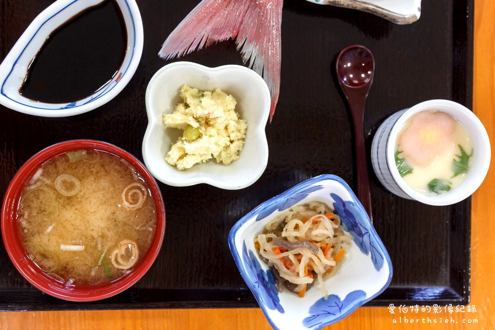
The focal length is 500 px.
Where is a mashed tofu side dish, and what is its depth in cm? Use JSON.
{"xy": [205, 128], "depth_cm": 33.4}
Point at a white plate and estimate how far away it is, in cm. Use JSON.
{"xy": [246, 108], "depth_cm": 34.3}
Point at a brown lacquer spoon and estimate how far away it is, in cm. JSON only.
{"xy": [356, 99], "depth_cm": 36.4}
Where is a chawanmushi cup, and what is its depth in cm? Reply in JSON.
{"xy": [389, 152], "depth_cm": 33.5}
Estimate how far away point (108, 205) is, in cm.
34.1
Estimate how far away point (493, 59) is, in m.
0.390
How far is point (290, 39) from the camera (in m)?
0.364
